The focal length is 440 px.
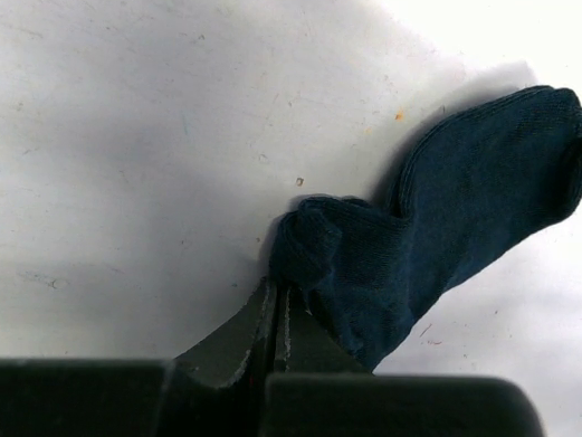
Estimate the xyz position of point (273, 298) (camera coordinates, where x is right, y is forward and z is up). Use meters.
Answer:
(-0.005, 0.119, -0.022)

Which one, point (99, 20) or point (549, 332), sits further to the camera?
point (549, 332)

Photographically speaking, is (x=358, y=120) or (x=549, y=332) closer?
(x=358, y=120)

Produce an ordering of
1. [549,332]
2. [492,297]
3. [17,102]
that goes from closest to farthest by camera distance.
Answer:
1. [17,102]
2. [492,297]
3. [549,332]

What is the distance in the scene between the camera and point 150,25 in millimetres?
103

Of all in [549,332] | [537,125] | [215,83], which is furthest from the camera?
[549,332]

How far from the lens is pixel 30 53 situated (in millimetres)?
93

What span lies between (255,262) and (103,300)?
48mm

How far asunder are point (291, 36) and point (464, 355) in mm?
215

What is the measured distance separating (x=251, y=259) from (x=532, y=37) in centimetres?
14.2

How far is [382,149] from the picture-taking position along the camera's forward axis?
15.5cm

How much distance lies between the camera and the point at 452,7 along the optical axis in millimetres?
147

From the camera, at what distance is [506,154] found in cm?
17.7

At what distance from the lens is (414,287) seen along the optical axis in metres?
0.181

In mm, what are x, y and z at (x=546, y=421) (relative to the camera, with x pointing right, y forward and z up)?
(247, 406, -196)

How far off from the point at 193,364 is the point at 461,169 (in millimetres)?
134

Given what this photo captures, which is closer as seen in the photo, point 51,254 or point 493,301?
point 51,254

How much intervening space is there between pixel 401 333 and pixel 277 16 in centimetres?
13.2

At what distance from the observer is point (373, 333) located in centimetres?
17.4

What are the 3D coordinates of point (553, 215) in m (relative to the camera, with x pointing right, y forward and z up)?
(0.124, 0.202, 0.002)

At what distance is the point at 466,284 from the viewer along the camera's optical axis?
0.223 m

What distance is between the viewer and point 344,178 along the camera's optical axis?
152 mm

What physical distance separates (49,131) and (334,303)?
0.337ft
